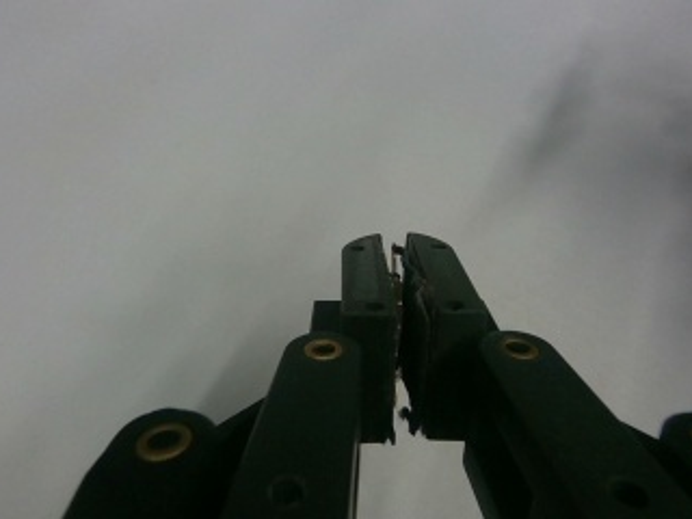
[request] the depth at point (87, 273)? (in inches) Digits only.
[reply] 6.8
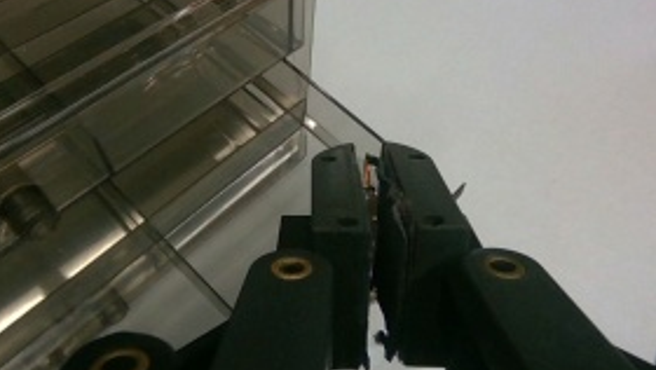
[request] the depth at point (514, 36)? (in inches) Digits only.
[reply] 11.7
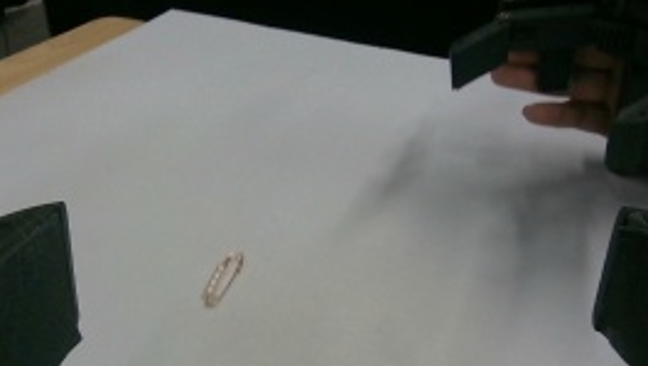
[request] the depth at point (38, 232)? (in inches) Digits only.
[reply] 2.9
